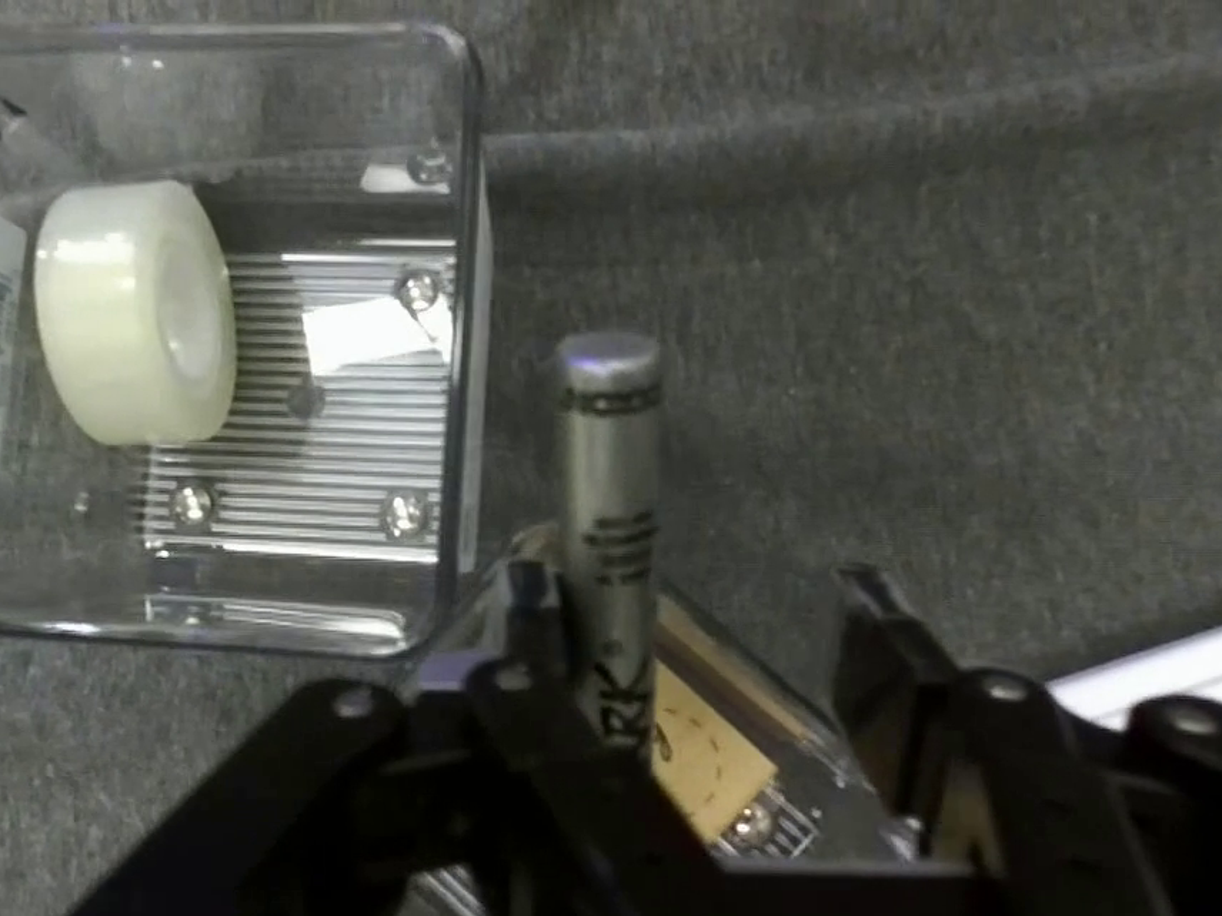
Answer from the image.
(1) What's the actual width across the tape roll at <137, 314>? Roughly is fine.
Solution: 4 centimeters
(2) Say the depth of the grey-white marker at <613, 471>. Roughly is fine.
Solution: 14 centimeters
